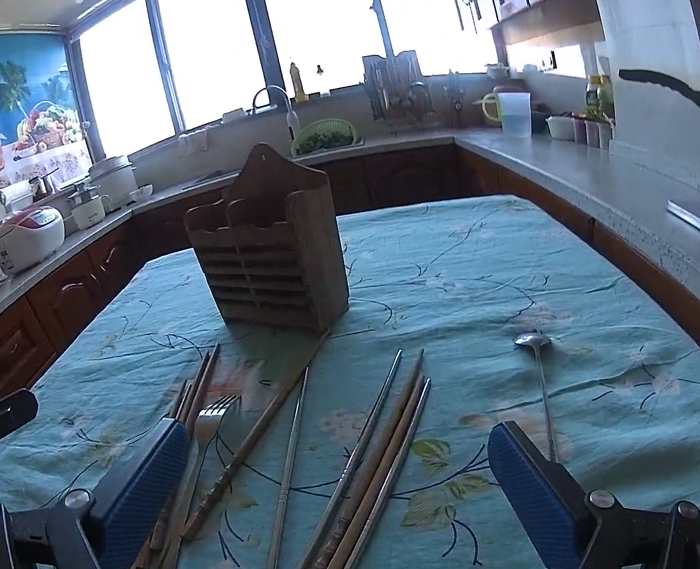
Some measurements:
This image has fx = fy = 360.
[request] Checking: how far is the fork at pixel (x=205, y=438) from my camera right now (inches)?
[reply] 9.7 inches
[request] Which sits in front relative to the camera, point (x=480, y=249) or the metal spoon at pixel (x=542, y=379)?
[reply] The metal spoon at pixel (x=542, y=379)
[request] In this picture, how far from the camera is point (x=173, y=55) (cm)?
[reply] 174.3 centimeters
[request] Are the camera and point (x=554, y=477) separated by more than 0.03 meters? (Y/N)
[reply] Y
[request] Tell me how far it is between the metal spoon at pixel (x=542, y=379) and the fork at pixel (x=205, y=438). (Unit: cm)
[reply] 26.2 centimeters
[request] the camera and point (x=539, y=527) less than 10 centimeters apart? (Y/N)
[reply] Y
